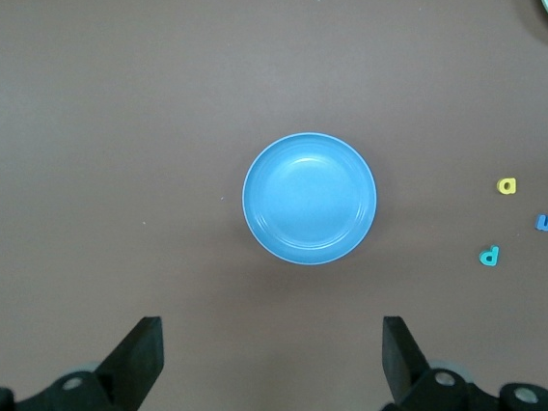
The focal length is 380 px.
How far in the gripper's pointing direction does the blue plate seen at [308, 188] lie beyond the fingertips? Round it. around 41 centimeters
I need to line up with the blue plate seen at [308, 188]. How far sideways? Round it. right by 3 centimeters
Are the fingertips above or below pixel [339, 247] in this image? below
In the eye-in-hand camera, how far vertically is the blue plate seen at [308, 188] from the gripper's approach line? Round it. up by 2 centimeters
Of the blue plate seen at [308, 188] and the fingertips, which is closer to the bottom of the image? the fingertips
